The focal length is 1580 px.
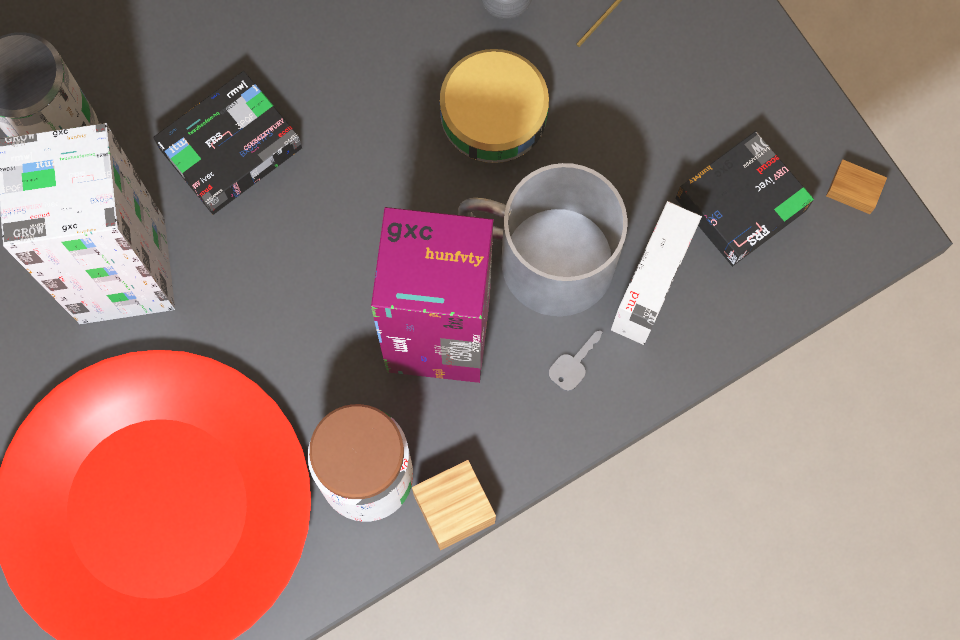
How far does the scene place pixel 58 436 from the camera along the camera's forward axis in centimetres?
117.8

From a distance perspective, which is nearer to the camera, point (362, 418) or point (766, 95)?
point (362, 418)

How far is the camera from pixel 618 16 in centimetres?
127.9

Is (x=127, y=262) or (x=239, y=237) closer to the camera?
(x=127, y=262)

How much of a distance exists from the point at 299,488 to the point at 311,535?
39 millimetres

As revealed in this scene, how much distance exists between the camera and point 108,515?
3.846 feet

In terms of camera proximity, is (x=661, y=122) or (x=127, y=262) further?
(x=661, y=122)

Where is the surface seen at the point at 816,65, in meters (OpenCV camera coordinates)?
(0.271, -0.205, 1.269)

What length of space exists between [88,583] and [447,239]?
1.267 feet

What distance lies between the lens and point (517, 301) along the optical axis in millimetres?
1219

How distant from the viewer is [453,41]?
1273 mm

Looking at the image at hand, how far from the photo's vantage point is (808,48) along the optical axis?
127.3cm

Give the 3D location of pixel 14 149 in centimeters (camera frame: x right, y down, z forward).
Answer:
(-30.4, -11.1, 102.9)

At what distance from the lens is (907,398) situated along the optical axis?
79.29 inches

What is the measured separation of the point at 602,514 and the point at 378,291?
101.9 cm

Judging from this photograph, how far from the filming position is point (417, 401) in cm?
119.9

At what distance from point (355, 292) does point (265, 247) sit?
0.080 metres
